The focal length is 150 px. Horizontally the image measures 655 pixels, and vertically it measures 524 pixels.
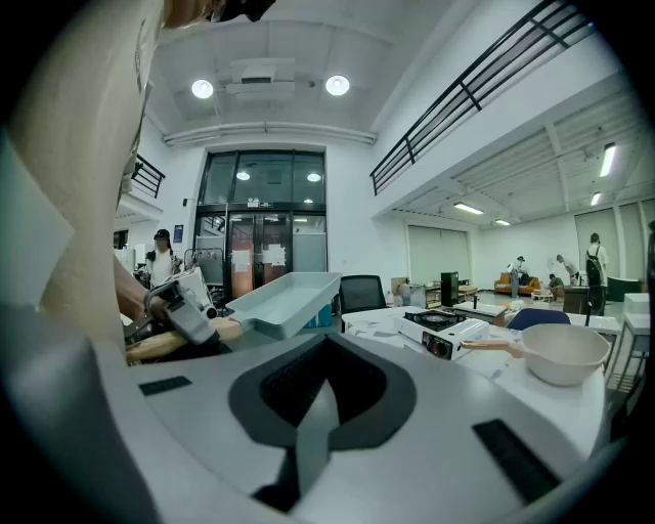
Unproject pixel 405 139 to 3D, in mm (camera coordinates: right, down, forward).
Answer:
(1553, -2388, 2450)

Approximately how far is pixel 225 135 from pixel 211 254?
334.2 cm

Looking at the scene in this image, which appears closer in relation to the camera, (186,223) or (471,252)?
(186,223)

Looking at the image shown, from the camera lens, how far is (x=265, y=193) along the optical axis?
3.731 meters

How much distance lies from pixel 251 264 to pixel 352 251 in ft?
8.308

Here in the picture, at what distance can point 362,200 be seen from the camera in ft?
13.060

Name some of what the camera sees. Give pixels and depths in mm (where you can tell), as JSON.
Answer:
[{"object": "stove", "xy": [439, 331], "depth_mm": 453}, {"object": "square pan", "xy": [282, 302]}]

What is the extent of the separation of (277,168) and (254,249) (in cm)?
234.9

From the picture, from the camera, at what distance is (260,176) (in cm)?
374.8

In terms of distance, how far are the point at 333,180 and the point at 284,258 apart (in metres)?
2.408

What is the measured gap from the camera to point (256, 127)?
122.92 inches

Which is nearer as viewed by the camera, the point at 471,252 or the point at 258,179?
the point at 258,179

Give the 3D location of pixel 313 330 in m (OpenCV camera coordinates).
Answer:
(-0.243, 1.194, 2.440)

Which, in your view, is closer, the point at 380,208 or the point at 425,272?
the point at 380,208

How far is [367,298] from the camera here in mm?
1492

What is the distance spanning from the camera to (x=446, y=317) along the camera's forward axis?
54.3 cm

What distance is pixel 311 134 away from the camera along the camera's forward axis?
363.3cm

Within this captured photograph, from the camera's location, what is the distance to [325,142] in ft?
12.626
